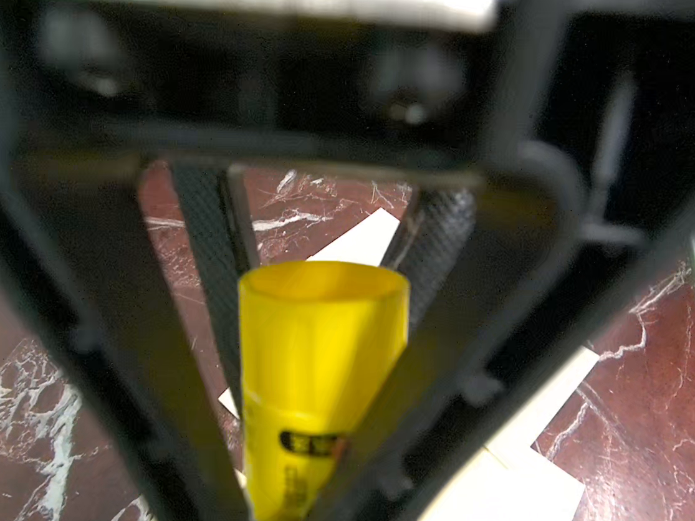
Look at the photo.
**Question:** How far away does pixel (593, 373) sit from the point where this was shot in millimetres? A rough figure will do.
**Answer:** 318 mm

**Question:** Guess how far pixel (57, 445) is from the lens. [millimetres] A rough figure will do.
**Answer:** 288 mm

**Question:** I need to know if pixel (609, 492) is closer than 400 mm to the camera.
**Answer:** yes

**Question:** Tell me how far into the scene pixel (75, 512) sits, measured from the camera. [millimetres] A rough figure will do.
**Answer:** 261 mm

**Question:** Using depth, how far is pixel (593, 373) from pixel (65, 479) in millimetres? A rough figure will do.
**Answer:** 380 mm

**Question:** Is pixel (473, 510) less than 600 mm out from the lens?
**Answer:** yes

